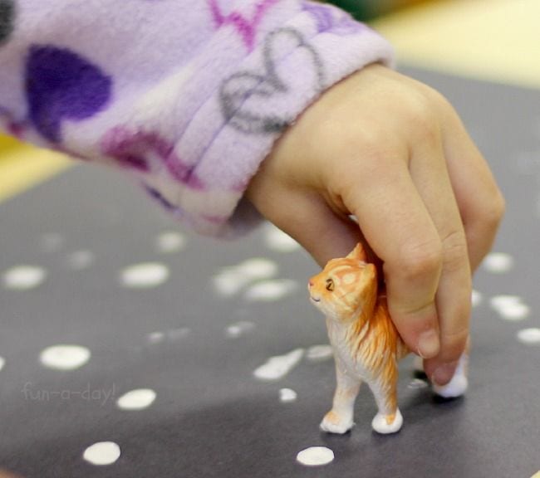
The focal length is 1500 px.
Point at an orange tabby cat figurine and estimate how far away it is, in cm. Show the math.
Location: (365, 343)
Edges: (336, 259), (393, 431)
Apparent size = √((393 - 336)² + (431 - 259)²) = 181 px
Actual size ≈ 5.2 cm
Distance = focal length · actual size / apparent size = 1500 · 5.2 / 181 = 43.1 cm
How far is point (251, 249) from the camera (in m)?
0.571
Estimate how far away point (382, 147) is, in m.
0.422
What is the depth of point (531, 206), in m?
0.583
